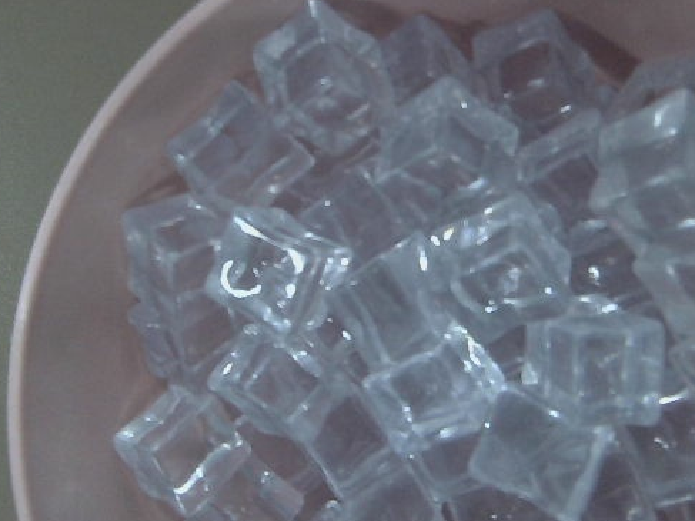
Is it the case that the spot at pixel (22, 333) lies farther from the camera than the spot at pixel (63, 139)? (yes/no)
no
Is the spot at pixel (443, 353) in front of the spot at pixel (49, 64), as seen from the camera? (yes/no)
yes
From this vantage point, how far off is the spot at pixel (321, 319) (inches)? Digits only.
6
Estimate depth: the spot at pixel (277, 506). [inches] Digits only.
7
How far does the spot at pixel (650, 219) lie from the point of view of this shot (inches)? Digits only.
5
Estimate the distance that separates the spot at pixel (22, 333) and the spot at pixel (650, 219). [inches] Digits only.
5
